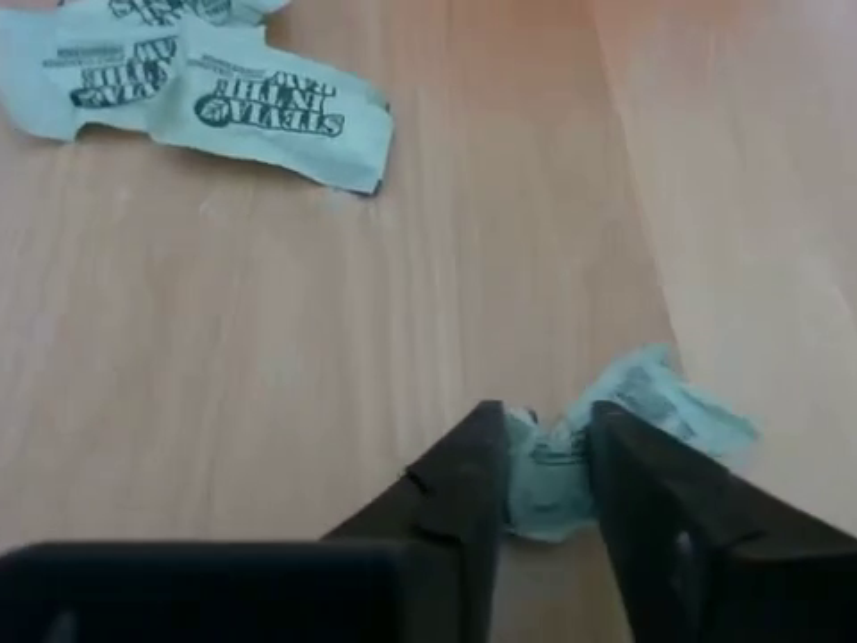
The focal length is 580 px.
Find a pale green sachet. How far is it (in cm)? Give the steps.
Pixel: (261, 106)
Edge pixels: (176, 80), (387, 145)
Span in the image = sqrt((387 - 176)^2 + (145 - 80)^2) = 221 px
Real span ≈ 5.3 cm
Distance = focal length * real span / span in the image = 580 * 5.3 / 221 = 13.9 cm
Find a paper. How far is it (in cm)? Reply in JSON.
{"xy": [638, 383], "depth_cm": 11.0}
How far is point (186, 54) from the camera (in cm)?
14.2
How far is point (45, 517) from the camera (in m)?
0.097
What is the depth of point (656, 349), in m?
0.129
